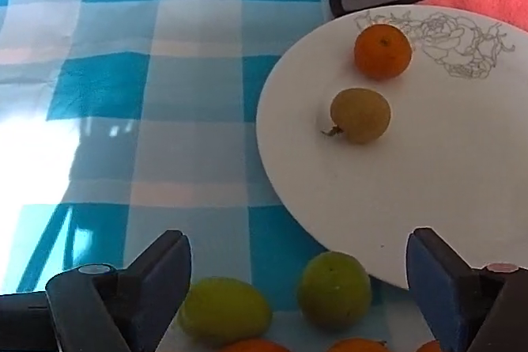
Is the brownish-green fruit @ 360,112 too wide relative to a 1.3 centimeters gripper opening?
A) Yes
B) No

A) Yes

left or right: which way does the blue-and-white checked cloth @ 47,119 go to reach the white plate @ 504,152?
A) left
B) right

B) right

Compared to the brownish-green fruit @ 360,112, is the white plate @ 504,152 more to the left or to the right in this photo?
A) right
B) left

A) right

